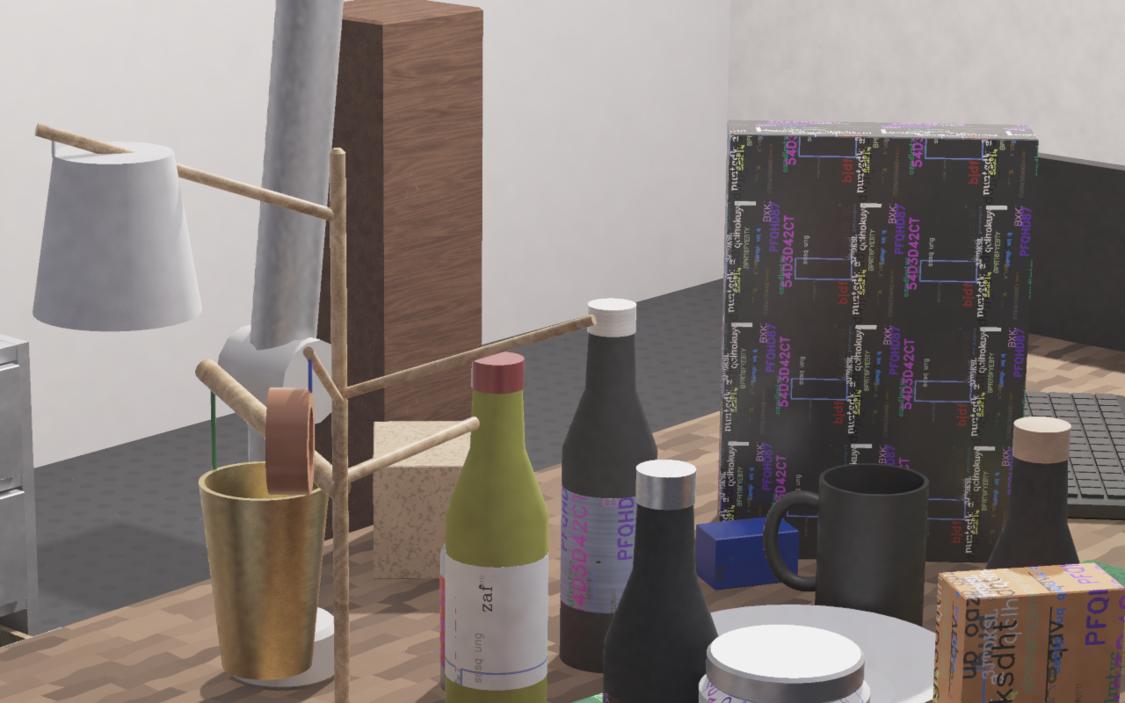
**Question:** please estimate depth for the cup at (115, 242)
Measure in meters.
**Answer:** 1.41 m.

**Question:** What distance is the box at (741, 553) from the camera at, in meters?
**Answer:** 1.97 m.

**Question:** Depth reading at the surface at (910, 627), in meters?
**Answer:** 1.84 m.

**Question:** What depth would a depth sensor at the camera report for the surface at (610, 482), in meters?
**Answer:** 1.79 m.

